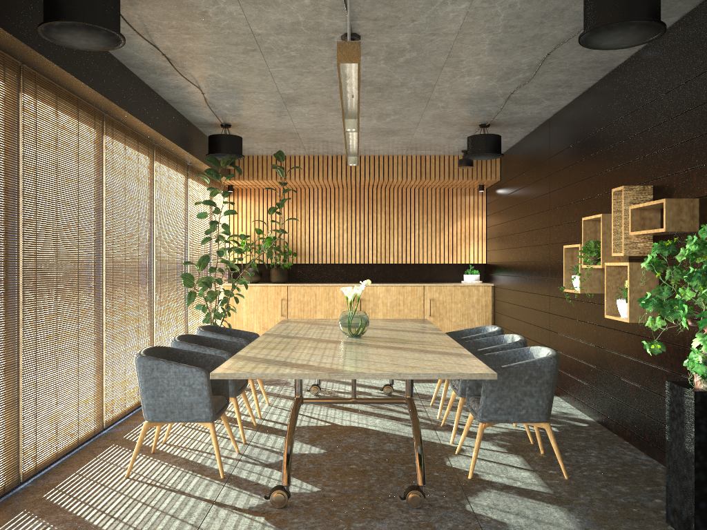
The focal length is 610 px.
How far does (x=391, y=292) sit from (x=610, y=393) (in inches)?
215

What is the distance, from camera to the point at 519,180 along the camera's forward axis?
365 inches

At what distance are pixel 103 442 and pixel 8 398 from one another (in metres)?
1.48

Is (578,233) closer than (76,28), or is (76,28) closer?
(76,28)

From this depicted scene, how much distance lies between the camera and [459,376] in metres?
3.86

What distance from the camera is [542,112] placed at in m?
7.57

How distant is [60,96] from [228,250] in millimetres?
5110

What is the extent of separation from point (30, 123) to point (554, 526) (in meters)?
4.58

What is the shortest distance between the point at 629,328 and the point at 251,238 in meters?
7.62

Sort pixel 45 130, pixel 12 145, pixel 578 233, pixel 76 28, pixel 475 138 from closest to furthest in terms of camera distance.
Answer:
1. pixel 76 28
2. pixel 12 145
3. pixel 45 130
4. pixel 578 233
5. pixel 475 138

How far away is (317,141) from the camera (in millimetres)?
9344

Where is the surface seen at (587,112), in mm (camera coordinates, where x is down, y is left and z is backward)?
(-1620, -2495, -6517)

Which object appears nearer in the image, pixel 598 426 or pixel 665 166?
pixel 665 166

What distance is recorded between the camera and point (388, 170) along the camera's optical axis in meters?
10.7

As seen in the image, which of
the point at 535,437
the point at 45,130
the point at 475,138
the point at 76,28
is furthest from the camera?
the point at 475,138

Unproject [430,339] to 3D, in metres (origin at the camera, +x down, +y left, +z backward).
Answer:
(0.68, -0.71, -5.64)

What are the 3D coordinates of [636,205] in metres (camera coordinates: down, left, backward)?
(-0.47, -2.24, -4.86)

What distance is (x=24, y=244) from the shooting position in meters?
4.49

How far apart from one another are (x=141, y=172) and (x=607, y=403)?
5.51 m

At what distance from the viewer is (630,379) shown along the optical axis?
550cm

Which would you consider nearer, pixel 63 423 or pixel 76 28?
pixel 76 28

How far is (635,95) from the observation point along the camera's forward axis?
5.41 meters

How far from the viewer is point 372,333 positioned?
610cm
